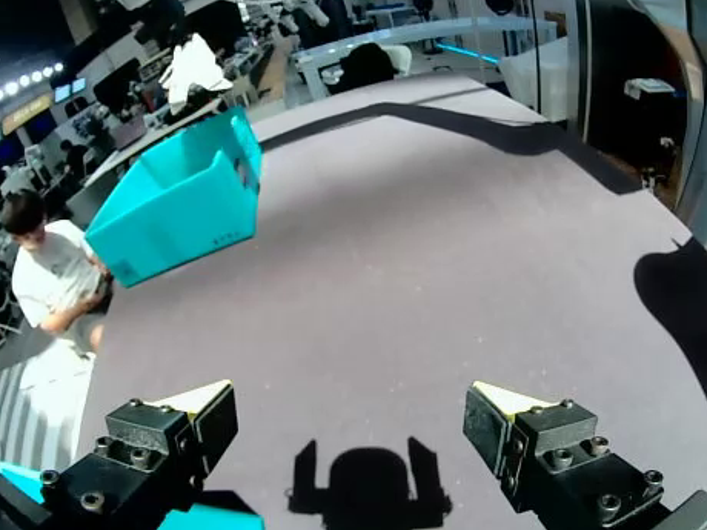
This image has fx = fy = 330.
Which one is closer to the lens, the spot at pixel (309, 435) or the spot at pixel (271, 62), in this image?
spot at pixel (309, 435)
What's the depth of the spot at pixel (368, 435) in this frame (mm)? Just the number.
263
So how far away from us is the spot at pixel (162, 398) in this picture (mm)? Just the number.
336
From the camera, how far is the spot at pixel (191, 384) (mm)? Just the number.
344
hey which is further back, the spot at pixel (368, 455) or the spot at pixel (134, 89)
spot at pixel (134, 89)
